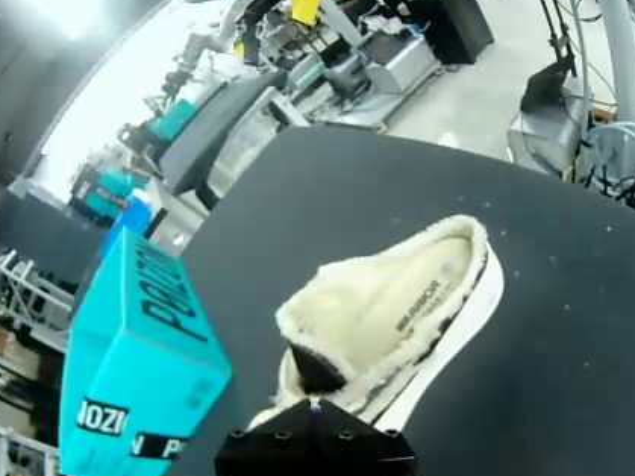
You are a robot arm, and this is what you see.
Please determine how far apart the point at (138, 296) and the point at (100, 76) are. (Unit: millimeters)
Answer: 5334 millimeters
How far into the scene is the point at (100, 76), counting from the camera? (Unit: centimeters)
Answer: 371.5 centimeters
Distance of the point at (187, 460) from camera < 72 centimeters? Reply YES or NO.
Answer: YES
